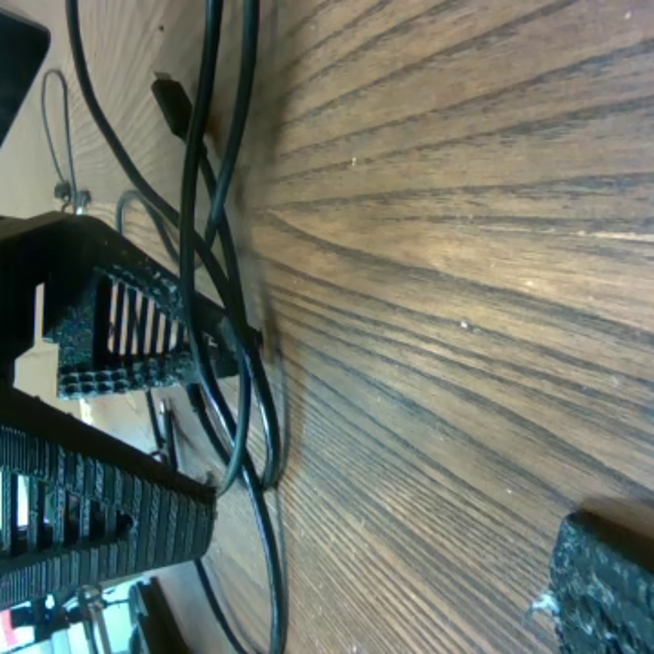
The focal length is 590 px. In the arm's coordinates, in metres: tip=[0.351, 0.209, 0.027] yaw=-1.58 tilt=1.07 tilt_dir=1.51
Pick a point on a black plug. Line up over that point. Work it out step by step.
Black plug: at (168, 91)
Going straight down, the gripper lands at: (477, 463)
Gap right in the picture ≈ -0.169 m
Gap up in the picture ≈ 0.066 m
Picture right, in the arm's axes = (cos(yaw), sin(yaw)) = (cos(-1.58), sin(-1.58)) = (-0.009, -1.000)
Picture up, in the arm's axes = (-sin(yaw), cos(yaw)) = (1.000, -0.009)
Move = gap right × picture right + gap up × picture up = -0.169 × (-0.009, -1.000) + 0.066 × (1.000, -0.009) = (0.068, 0.168) m
Target = tip + move = (0.351, 0.209) + (0.068, 0.168) = (0.419, 0.377) m
Length of the move = √(0.068² + 0.168²) = 0.181 m
Already lined up (within 0.02 m)? 0.181 ≥ 0.02, so no
